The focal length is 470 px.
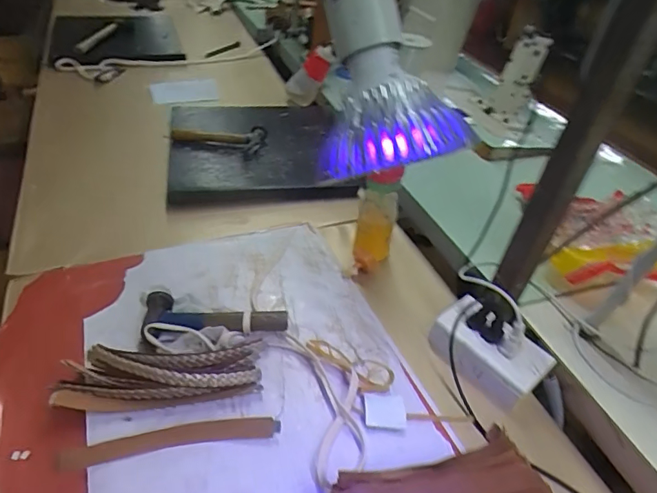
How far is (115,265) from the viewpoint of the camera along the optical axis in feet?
1.93

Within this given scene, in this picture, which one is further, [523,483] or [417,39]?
[417,39]

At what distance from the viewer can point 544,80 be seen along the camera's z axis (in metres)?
1.00

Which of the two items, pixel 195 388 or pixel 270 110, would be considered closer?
pixel 195 388

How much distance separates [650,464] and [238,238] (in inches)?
20.63

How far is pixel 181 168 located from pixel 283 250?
23.8 cm

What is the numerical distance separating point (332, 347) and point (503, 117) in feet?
2.28

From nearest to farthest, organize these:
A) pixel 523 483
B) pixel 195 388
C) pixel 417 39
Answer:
pixel 523 483 → pixel 195 388 → pixel 417 39

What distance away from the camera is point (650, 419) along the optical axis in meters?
0.47

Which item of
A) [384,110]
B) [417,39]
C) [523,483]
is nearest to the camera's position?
[384,110]

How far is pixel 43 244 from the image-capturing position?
44.20 inches

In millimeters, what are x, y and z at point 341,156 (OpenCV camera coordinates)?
(7, -44, 232)

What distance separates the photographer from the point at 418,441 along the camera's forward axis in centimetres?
46.0

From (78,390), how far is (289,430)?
8.08 inches

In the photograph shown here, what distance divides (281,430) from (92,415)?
0.18 m

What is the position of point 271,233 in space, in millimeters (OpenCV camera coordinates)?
(-82, -18, 674)

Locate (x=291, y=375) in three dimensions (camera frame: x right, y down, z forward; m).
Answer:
(-0.040, 0.139, 0.509)

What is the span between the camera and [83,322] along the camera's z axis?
53.1 centimetres

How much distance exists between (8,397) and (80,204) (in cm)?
73.9

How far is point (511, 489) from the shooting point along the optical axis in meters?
0.39

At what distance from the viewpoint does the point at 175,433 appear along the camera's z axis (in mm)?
435

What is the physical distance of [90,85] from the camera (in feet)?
3.25

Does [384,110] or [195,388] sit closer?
[384,110]
